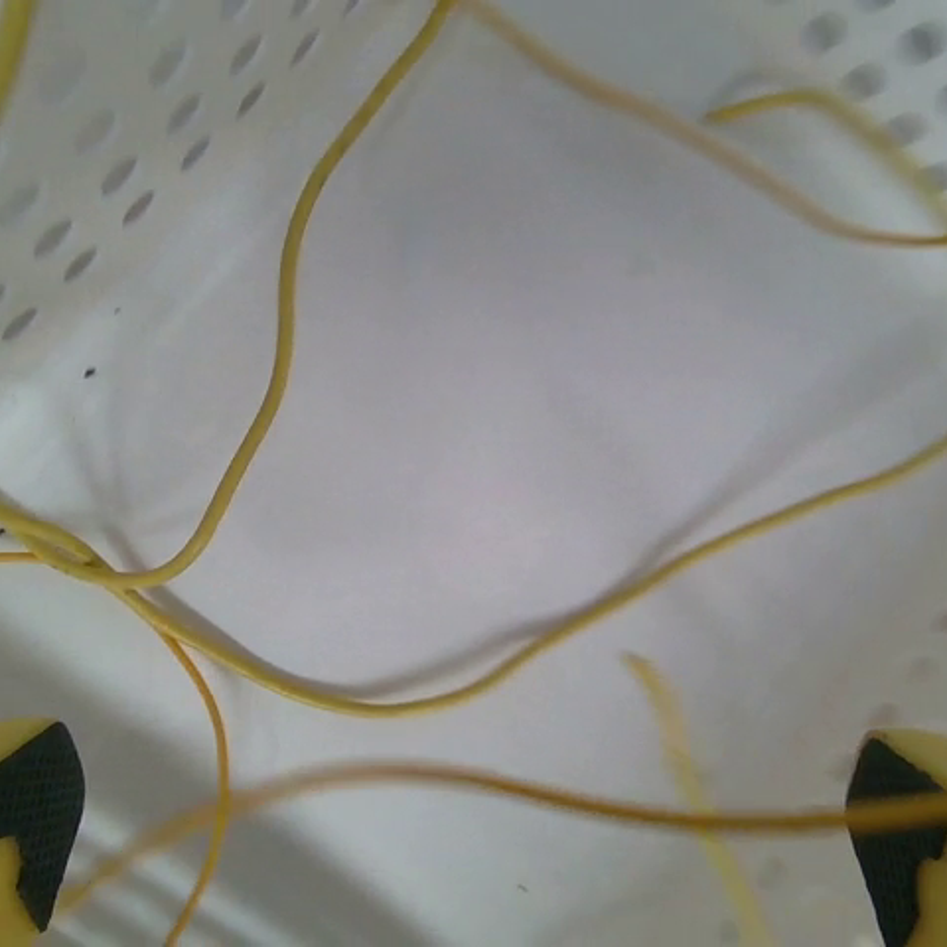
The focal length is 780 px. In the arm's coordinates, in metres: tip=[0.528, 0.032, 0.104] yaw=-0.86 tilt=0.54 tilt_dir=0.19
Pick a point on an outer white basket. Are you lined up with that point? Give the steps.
Outer white basket: pixel (581, 356)
Where the gripper would land: (354, 634)
Gap right in the picture: about 0.053 m
Gap up in the picture: about 0.064 m
Picture right, in the arm's axes = (cos(yaw), sin(yaw)) = (cos(-0.86), sin(-0.86)) = (0.652, -0.758)
Picture up, in the arm's axes = (-sin(yaw), cos(yaw)) = (0.758, 0.652)
Move = gap right * picture right + gap up * picture up = 0.053 * (0.652, -0.758) + 0.064 * (0.758, 0.652) = (0.083, 0.002) m
Target = tip + move = (0.528, 0.032) + (0.083, 0.002) = (0.611, 0.034) m
Distance to move = sqrt(0.083^2 + 0.002^2) = 0.083 m
Lined up (within 0.02 m)? 0.083 >= 0.02, so no
